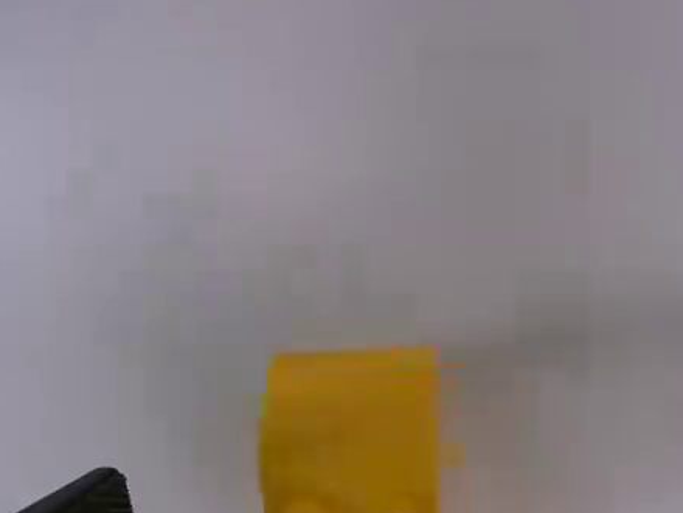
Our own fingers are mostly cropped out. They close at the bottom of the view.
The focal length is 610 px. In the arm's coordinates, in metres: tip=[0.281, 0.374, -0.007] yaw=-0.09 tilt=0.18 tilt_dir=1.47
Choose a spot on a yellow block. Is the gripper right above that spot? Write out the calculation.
Yellow block: at (356, 495)
Going straight down, the gripper lands at: (422, 479)
Error right in the picture ≈ -0.011 m
Error up in the picture ≈ -0.003 m
Picture right, in the arm's axes = (cos(yaw), sin(yaw)) = (cos(-0.09), sin(-0.09)) = (0.996, -0.090)
Picture up, in the arm's axes = (-sin(yaw), cos(yaw)) = (0.090, 0.996)
Move = error right × picture right + error up × picture up = -0.011 × (0.996, -0.090) + (-0.003) × (0.090, 0.996) = (-0.011, -0.002) m
Goal = tip + move = (0.281, 0.374) + (-0.011, -0.002) = (0.270, 0.372) m
Length of the move = √((-0.011)² + (-0.002)²) = 0.011 m
Lined up (within 0.02 m)? 0.011 < 0.02, so yes
